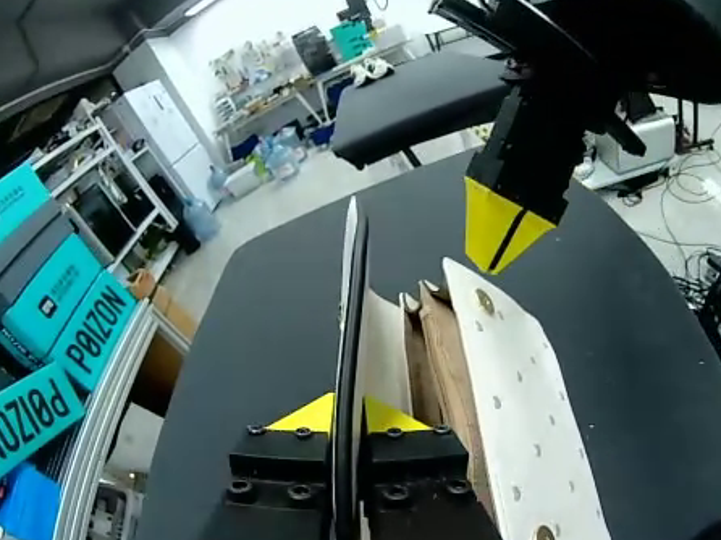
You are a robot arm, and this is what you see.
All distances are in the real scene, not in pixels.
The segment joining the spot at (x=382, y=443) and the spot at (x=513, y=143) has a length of 12.5 centimeters.
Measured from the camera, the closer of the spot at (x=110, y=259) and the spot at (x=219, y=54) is the spot at (x=110, y=259).
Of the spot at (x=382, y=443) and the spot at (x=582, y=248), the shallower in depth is the spot at (x=382, y=443).
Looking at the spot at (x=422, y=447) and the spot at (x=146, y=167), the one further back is the spot at (x=146, y=167).
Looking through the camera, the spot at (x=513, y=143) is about 12.9 centimeters away.
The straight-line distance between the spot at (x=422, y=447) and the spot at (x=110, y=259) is 313.6 centimeters.
